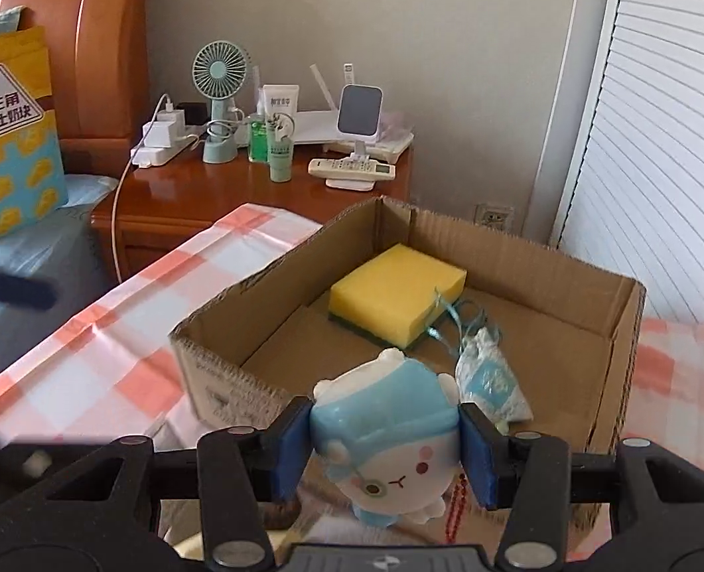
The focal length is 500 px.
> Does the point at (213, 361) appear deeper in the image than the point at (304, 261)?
no
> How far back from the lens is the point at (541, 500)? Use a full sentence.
From where the picture was taken, the point at (541, 500) is about 7.3 centimetres away.
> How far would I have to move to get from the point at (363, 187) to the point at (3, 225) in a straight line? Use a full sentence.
The estimated distance from the point at (3, 225) to the point at (363, 187) is 58.5 centimetres.
